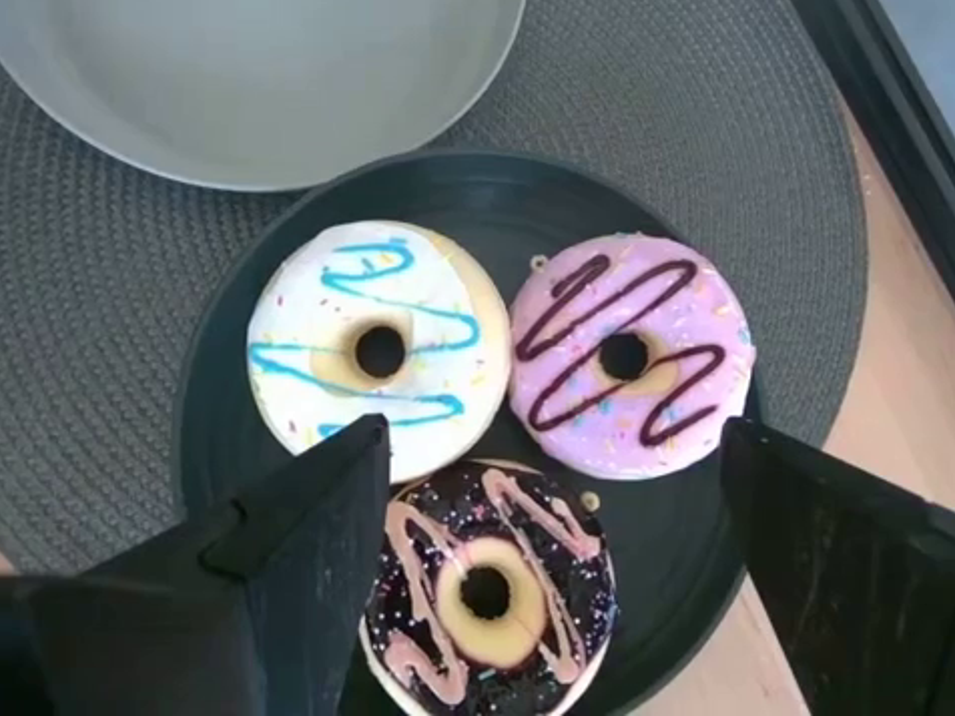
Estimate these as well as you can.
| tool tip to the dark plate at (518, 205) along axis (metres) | 0.150 |
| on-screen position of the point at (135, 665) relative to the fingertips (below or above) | below |
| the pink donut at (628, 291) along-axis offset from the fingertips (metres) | 0.108 |
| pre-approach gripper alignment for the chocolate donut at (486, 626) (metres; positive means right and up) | [-0.012, -0.085] |
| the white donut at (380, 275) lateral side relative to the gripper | left |
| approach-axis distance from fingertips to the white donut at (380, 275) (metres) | 0.100 |
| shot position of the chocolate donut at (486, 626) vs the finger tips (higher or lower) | lower |
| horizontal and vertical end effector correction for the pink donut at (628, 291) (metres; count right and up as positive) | [0.033, 0.002] |
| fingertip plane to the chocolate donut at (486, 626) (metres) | 0.055 |
